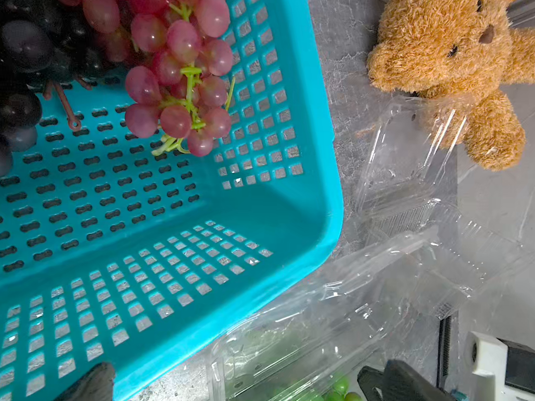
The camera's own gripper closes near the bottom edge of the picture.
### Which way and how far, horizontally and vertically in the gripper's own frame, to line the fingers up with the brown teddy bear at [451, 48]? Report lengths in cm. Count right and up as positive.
[22.1, 11.3]

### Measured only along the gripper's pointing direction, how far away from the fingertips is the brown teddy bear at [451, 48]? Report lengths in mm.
291

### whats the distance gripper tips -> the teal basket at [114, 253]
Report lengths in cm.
12.3

